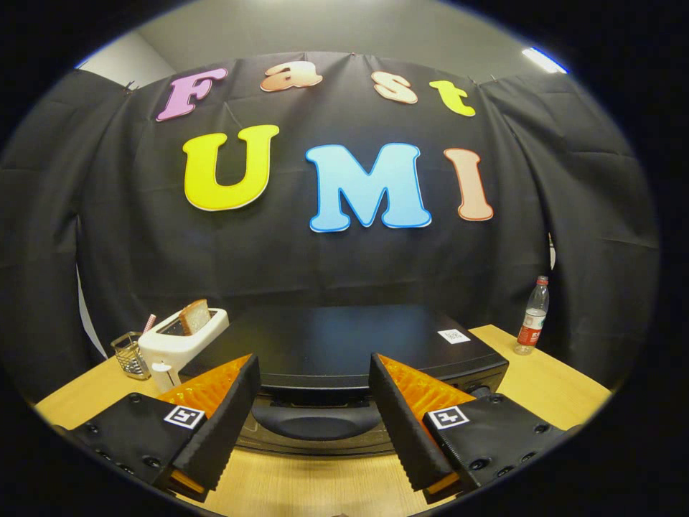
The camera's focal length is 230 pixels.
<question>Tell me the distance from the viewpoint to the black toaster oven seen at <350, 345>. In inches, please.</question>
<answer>9.3 inches or so.</answer>
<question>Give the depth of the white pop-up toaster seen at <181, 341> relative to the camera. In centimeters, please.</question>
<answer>Maybe 25.8 centimeters.</answer>
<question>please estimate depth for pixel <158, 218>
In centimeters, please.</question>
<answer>51.2 centimeters or so.</answer>
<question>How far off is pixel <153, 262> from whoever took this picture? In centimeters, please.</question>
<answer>That's 51.4 centimeters.</answer>
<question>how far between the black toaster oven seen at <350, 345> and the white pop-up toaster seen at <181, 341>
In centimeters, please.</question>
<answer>24.9 centimeters</answer>
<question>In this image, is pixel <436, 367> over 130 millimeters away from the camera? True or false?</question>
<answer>True.</answer>
